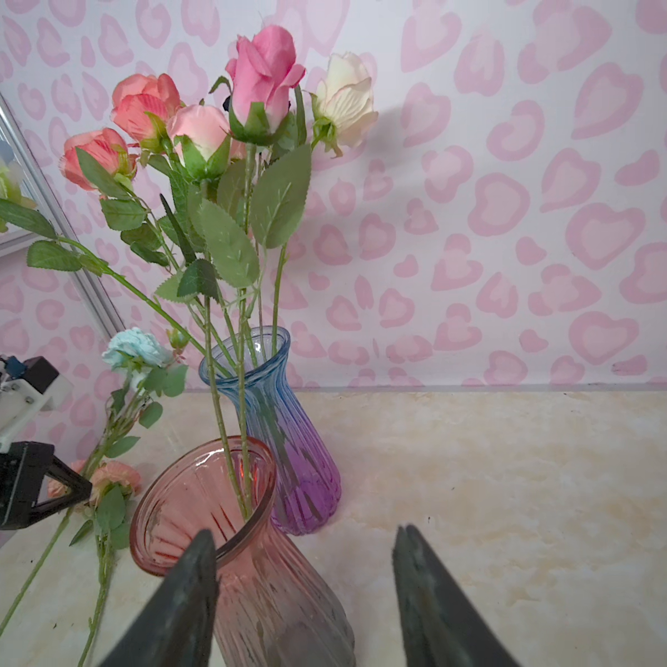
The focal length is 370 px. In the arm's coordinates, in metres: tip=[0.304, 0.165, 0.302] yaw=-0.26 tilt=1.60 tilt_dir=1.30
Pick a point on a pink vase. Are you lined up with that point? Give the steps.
Pink vase: pixel (279, 617)
Going straight down, the gripper lands: below the picture
Gap right in the picture ≈ -0.070 m
Gap up in the picture ≈ 0.090 m
Picture right, in the arm's axes = (cos(yaw), sin(yaw)) = (cos(-0.26), sin(-0.26)) = (0.966, -0.257)
Picture up, in the arm's axes = (-sin(yaw), cos(yaw)) = (0.257, 0.966)
Move = gap right × picture right + gap up × picture up = -0.070 × (0.966, -0.257) + 0.090 × (0.257, 0.966) = (-0.044, 0.105) m
Target = tip + move = (0.304, 0.165) + (-0.044, 0.105) = (0.260, 0.270) m
Length of the move = √((-0.044)² + 0.105²) = 0.114 m
Lined up (within 0.02 m)? 0.114 ≥ 0.02, so no
